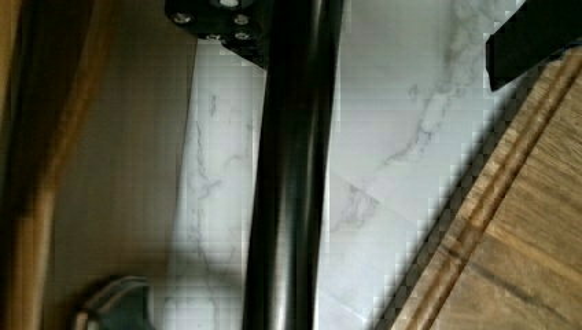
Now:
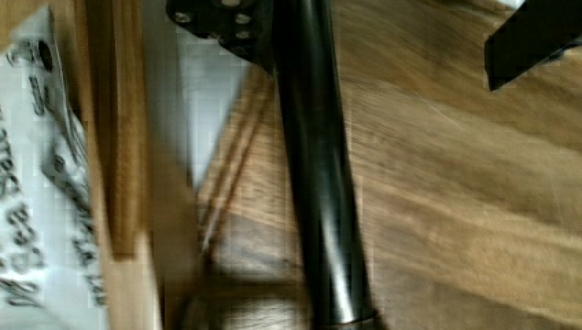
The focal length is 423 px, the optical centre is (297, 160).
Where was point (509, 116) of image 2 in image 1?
out of view
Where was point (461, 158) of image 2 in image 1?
out of view
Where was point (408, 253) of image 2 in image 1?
out of view
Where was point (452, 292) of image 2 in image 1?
out of view
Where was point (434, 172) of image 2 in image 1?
out of view
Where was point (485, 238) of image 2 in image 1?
out of view
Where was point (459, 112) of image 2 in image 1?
out of view
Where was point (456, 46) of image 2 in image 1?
out of view
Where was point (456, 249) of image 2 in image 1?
out of view
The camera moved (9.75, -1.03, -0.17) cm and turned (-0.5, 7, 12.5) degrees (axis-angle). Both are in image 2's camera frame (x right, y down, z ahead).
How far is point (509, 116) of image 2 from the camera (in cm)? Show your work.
Same point in image 1: out of view, so can't triangulate
Depth ≈ 22.2 cm
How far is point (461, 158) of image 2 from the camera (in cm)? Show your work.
Same point in image 1: out of view, so can't triangulate
Depth ≈ 21.7 cm
